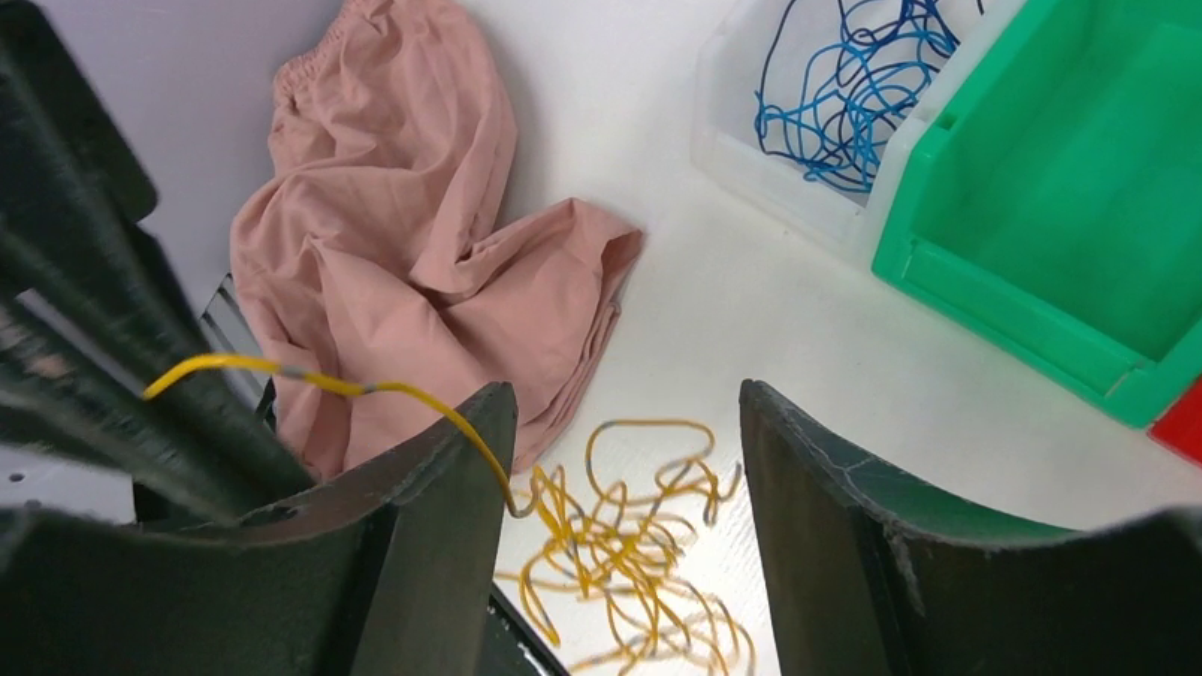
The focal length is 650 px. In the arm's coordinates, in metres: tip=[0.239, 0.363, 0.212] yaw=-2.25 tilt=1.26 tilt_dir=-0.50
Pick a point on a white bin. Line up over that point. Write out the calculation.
White bin: at (837, 219)
Where the gripper would land: (823, 470)
Gap right in the image: about 0.027 m
Gap up in the image: about 0.110 m
Image right, in the arm's axes = (cos(yaw), sin(yaw)) = (cos(-2.25), sin(-2.25)) = (-0.628, -0.778)
Image up, in the arm's axes = (-sin(yaw), cos(yaw)) = (0.778, -0.628)
Move = gap right * image right + gap up * image up = 0.027 * (-0.628, -0.778) + 0.110 * (0.778, -0.628) = (0.069, -0.090) m
New position = tip + move = (0.239, 0.363) + (0.069, -0.090) = (0.308, 0.273) m
Length of the move = sqrt(0.069^2 + (-0.090)^2) = 0.113 m
Lined up before moving (within 0.02 m)? 0.113 >= 0.02, so no
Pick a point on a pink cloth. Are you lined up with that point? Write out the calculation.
Pink cloth: at (389, 293)
Where the gripper would land: (823, 470)
Gap right in the image: about -0.265 m
Gap up in the image: about 0.123 m
Image right, in the arm's axes = (cos(yaw), sin(yaw)) = (cos(-2.25), sin(-2.25)) = (-0.628, -0.778)
Image up, in the arm's axes = (-sin(yaw), cos(yaw)) = (0.778, -0.628)
Move = gap right * image right + gap up * image up = -0.265 * (-0.628, -0.778) + 0.123 * (0.778, -0.628) = (0.262, 0.129) m
New position = tip + move = (0.239, 0.363) + (0.262, 0.129) = (0.501, 0.492) m
Length of the move = sqrt(0.262^2 + 0.129^2) = 0.292 m
Lined up (within 0.02 m)? 0.292 >= 0.02, so no
